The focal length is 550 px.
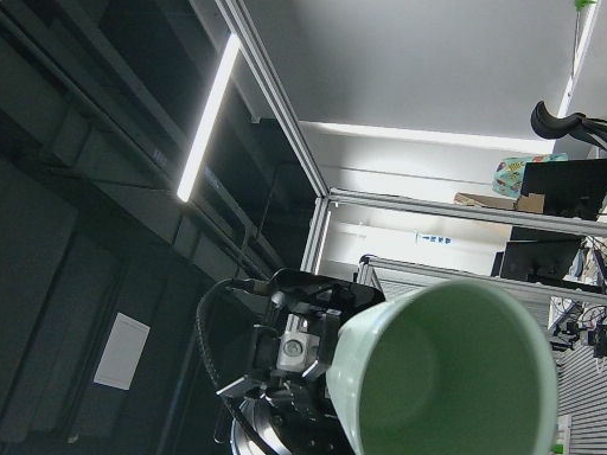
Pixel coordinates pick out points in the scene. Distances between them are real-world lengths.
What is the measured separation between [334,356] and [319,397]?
0.069 metres

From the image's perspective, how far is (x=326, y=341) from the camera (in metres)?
0.254

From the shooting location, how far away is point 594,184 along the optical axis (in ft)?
6.775

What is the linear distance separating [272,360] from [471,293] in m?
0.118

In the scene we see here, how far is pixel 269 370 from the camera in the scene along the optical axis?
28.7 cm

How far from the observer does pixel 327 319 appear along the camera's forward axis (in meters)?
0.255

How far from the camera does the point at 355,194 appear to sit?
1485 millimetres

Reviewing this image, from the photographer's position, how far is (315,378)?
281mm

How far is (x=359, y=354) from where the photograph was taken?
0.658 feet

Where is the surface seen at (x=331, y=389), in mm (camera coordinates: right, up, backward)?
(13, -75, -252)

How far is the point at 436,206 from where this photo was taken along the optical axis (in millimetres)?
1440

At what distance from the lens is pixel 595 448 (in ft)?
6.216

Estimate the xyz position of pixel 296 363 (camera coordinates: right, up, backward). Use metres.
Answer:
(-0.003, -0.069, -0.275)

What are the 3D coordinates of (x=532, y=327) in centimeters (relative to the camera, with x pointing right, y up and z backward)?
(8.6, -3.8, -20.4)
